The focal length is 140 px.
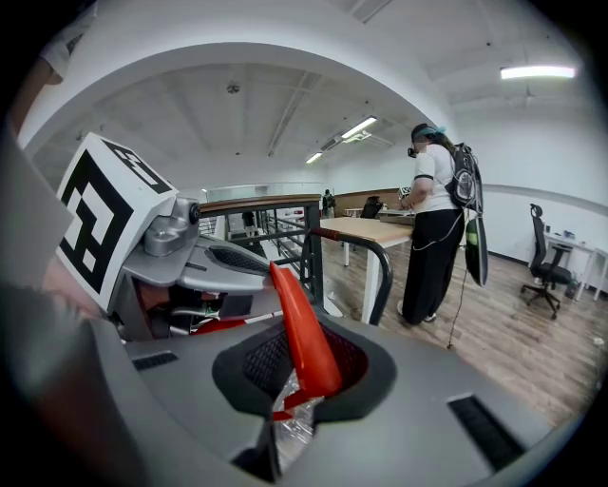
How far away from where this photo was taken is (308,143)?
5.058m

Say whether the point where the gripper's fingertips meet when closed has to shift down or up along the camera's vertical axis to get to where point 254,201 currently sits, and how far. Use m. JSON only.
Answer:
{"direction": "up", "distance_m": 0.302}

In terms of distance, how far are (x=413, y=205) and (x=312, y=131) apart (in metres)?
4.927

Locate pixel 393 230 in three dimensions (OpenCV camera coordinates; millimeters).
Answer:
(630, -101, 944)

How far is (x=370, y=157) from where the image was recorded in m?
4.510

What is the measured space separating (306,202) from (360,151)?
5.574m

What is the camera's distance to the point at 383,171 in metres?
4.249

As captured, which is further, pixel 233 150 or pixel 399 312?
pixel 233 150

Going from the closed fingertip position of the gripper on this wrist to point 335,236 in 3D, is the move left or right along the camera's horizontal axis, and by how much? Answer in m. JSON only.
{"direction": "right", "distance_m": 0.114}

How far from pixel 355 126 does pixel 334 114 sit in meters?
0.820

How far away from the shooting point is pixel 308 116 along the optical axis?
10.770ft

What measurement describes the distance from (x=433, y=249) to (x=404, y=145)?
14.539 ft

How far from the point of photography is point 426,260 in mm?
775

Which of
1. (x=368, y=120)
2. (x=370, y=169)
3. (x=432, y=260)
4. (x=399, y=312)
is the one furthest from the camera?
(x=370, y=169)

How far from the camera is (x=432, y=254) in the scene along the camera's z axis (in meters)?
0.741

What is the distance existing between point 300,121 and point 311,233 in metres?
4.601

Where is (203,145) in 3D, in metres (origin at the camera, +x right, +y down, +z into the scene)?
(-4.051, -3.926, 4.269)

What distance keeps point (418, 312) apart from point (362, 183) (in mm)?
5465

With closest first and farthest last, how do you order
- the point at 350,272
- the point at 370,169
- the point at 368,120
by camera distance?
the point at 350,272 < the point at 368,120 < the point at 370,169

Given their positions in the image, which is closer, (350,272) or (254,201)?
(254,201)

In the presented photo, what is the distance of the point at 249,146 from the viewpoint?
517.1cm

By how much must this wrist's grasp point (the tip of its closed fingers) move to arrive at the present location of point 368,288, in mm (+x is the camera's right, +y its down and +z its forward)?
(404, 231, 758)

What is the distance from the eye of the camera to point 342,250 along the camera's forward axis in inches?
120.43

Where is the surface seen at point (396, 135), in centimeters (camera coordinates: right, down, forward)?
(277.6, -336.6, 336.5)

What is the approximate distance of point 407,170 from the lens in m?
3.468

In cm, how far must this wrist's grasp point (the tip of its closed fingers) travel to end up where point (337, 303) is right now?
143.7

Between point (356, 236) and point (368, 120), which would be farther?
point (368, 120)
